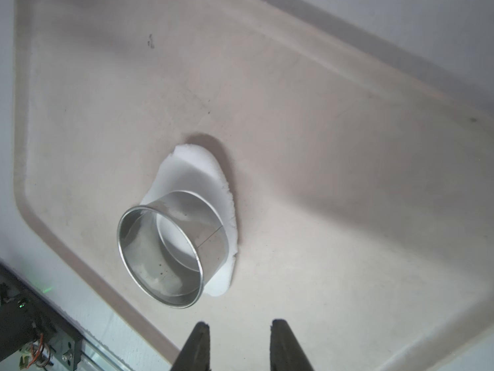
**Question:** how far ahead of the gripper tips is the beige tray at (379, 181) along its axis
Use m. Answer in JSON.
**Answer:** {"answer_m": 0.050}

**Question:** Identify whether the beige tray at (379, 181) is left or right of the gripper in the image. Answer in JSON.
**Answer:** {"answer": "right"}

